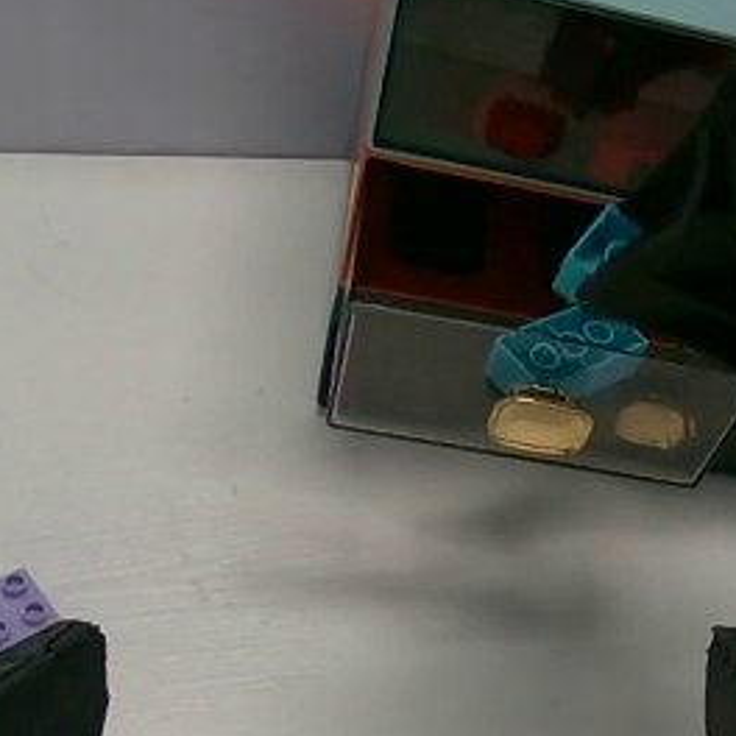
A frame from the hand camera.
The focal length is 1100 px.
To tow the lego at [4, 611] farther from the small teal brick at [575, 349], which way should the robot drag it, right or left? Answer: left
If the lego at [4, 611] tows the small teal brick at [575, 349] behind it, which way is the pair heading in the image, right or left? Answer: left
